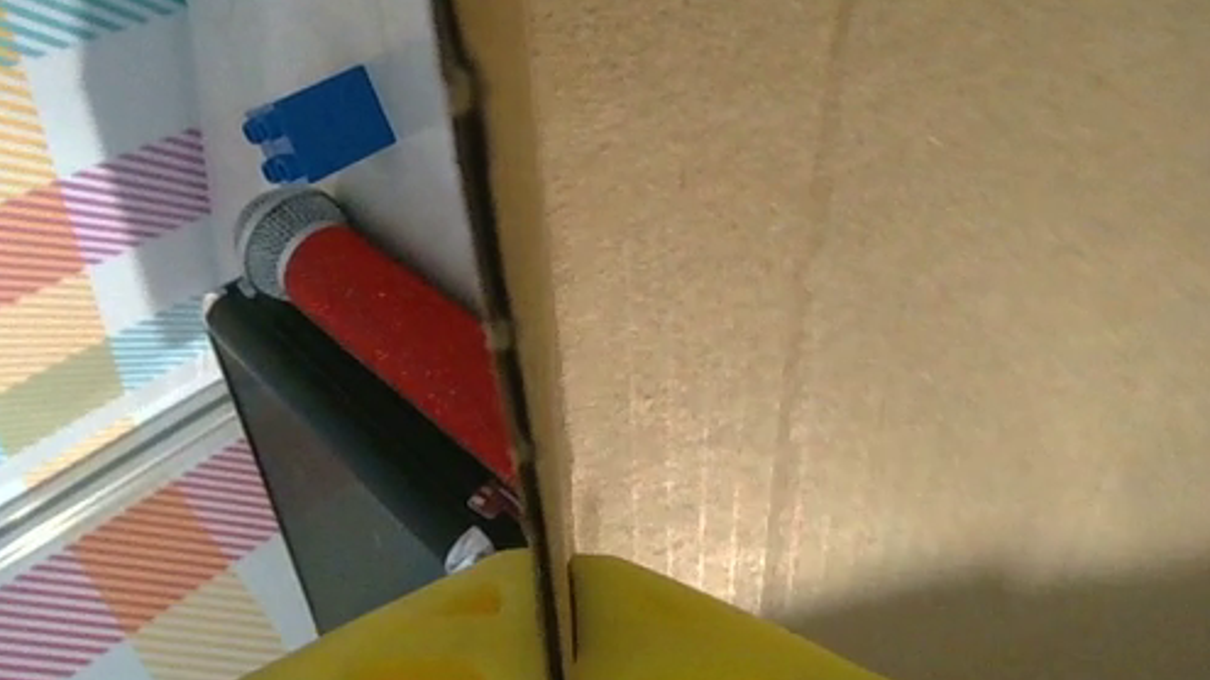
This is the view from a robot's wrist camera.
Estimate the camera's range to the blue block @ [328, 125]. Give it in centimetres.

34.7 cm

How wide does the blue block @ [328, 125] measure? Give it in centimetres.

3.0 cm

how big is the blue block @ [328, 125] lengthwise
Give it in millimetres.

46 mm

